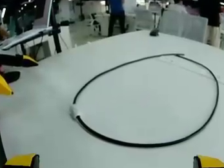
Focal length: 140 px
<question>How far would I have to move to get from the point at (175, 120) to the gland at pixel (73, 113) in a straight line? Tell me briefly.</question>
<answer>roughly 0.211 meters</answer>
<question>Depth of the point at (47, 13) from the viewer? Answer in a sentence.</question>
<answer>The depth is 0.555 meters.</answer>
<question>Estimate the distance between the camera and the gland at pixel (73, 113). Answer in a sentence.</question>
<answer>The depth is 0.273 meters.</answer>
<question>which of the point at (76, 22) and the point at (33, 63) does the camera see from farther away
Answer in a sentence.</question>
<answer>The more distant is the point at (76, 22).</answer>
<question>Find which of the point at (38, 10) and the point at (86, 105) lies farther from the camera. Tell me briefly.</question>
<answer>The point at (38, 10), by depth.</answer>
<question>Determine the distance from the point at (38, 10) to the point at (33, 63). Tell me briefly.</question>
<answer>About 0.572 meters, straight-line.</answer>
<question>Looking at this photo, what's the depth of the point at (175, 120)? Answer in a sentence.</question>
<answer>The camera is 0.248 meters from the point at (175, 120).</answer>
